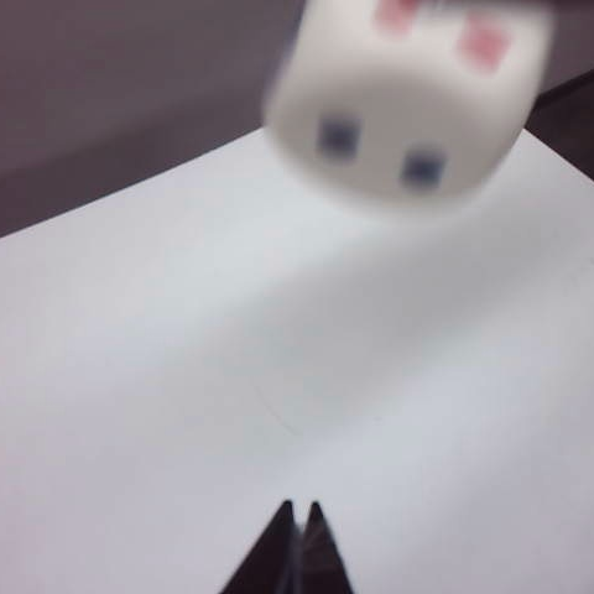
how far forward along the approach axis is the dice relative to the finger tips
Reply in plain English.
Something like 10.6 cm.
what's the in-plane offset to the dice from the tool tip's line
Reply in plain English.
About 2.2 cm to the right and 5.0 cm up.
